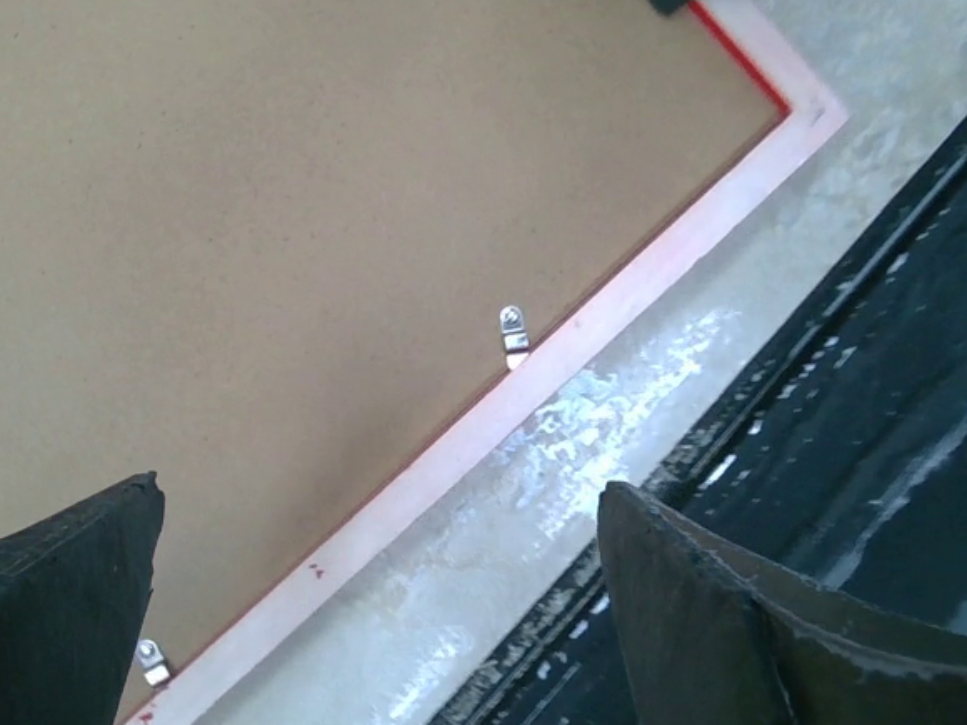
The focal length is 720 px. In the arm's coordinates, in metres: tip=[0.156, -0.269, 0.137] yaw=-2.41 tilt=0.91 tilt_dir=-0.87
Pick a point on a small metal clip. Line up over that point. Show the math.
Small metal clip: pixel (514, 320)
Going straight down, the gripper lands at: (383, 465)
Error right in the image ≈ 0.048 m
Error up in the image ≈ 0.054 m
Image right, in the arm's axes = (cos(yaw), sin(yaw)) = (cos(-2.41), sin(-2.41)) = (-0.744, -0.668)
Image up, in the arm's axes = (-sin(yaw), cos(yaw)) = (0.668, -0.744)
Move = error right × image right + error up × image up = 0.048 × (-0.744, -0.668) + 0.054 × (0.668, -0.744) = (0.000, -0.072) m
Target = tip + move = (0.156, -0.269) + (0.000, -0.072) = (0.156, -0.341) m
Distance to move = √(0.000² + (-0.072)²) = 0.072 m
Lined up to begin with (within 0.02 m)? 0.072 ≥ 0.02, so no
